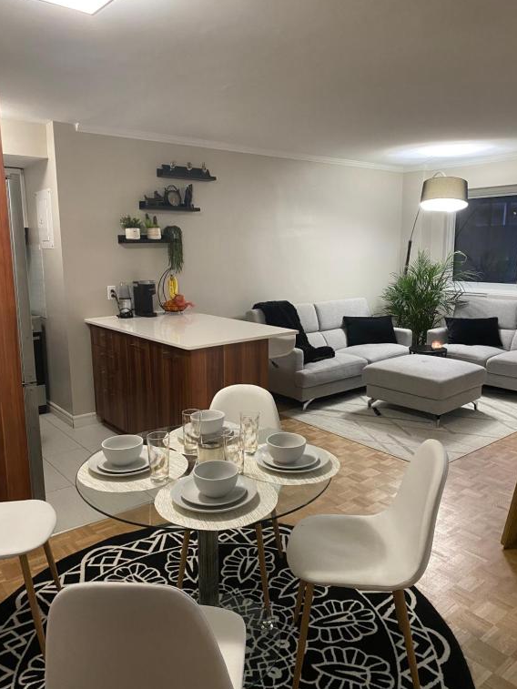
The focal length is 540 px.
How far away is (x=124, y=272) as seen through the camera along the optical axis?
454 cm

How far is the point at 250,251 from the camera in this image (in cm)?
535

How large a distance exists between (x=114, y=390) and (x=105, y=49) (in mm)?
2452

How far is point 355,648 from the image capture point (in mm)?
2010

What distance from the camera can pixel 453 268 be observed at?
6.49 m

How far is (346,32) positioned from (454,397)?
9.81 feet

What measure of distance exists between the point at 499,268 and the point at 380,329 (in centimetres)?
163

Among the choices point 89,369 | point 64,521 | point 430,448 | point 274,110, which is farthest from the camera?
point 89,369

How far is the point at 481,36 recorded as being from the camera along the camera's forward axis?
2.53 meters

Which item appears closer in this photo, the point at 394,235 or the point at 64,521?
the point at 64,521

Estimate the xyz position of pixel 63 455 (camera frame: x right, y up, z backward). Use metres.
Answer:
(-1.41, -0.80, -3.89)

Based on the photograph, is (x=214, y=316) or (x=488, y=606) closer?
(x=488, y=606)

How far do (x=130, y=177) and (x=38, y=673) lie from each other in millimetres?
3627

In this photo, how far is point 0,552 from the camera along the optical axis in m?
1.82

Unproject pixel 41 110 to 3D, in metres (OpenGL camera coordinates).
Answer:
(-1.51, 1.63, -3.75)

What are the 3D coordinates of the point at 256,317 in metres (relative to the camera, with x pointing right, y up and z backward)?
(-0.02, 0.26, -5.16)

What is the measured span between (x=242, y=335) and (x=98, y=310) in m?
1.52

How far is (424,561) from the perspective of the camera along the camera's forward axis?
1634 millimetres

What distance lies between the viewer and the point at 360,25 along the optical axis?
2.38 metres

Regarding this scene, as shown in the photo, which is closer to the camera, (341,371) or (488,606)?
(488,606)

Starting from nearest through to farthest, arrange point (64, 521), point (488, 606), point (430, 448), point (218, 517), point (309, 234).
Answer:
point (218, 517), point (430, 448), point (488, 606), point (64, 521), point (309, 234)

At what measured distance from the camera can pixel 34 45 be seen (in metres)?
2.57

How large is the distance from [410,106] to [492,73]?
73cm
